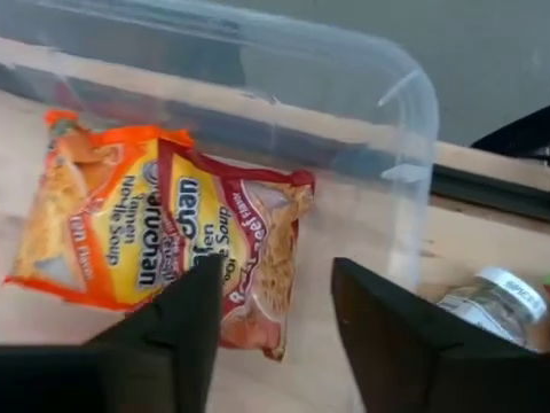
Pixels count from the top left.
Prompt: Tell me whether the jaws would still fall short of the red ramen packet at <244, 258> once pushed 20 centimeters along their axis.
A. Yes
B. No
Response: B. No

Prompt: Along the gripper's forward direction, how far do the fingertips have left to the orange packet at <89, 240>?
A. 21.1 centimeters
B. 60.3 centimeters
C. 12.5 centimeters
D. 35.7 centimeters
Response: C. 12.5 centimeters

Prompt: Which way is the orange packet at <89, 240> from the gripper, left or right?
A. left
B. right
Response: A. left

